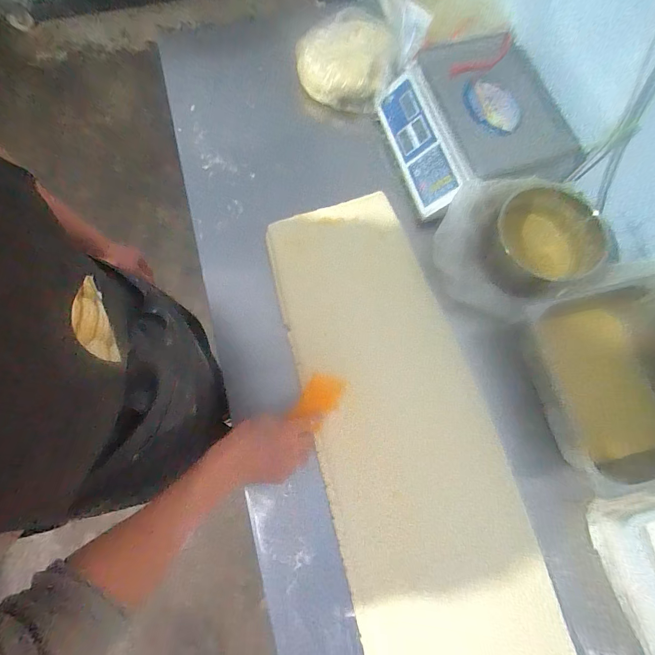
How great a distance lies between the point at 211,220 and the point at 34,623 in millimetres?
668

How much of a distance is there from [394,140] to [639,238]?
0.53m

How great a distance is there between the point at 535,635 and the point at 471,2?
141.4 centimetres

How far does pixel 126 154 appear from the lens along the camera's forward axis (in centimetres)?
180.9

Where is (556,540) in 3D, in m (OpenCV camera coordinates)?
(0.403, 0.375, 0.592)

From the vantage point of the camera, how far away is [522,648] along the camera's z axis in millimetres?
514

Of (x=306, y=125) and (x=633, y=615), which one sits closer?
(x=633, y=615)

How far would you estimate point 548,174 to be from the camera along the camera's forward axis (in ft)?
2.38

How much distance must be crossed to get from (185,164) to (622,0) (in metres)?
0.88

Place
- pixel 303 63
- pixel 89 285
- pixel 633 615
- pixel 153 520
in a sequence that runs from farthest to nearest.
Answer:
1. pixel 303 63
2. pixel 633 615
3. pixel 153 520
4. pixel 89 285

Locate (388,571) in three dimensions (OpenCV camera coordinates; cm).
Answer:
(10.0, 40.1, 55.2)

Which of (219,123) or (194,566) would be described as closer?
(219,123)

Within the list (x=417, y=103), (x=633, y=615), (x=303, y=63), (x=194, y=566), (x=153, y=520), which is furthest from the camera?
(x=194, y=566)

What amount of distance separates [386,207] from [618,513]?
0.70 meters

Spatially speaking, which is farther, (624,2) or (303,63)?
(303,63)

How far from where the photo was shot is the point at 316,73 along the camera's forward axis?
2.606 feet

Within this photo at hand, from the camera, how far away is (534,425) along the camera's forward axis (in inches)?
24.77

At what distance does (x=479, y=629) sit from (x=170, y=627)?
1.21 metres

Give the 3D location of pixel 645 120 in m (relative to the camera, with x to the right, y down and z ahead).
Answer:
(0.552, -0.360, 0.584)

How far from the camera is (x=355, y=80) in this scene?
0.78 m

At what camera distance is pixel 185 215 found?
1.67 meters

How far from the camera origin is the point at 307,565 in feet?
1.86

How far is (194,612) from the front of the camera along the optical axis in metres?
1.21
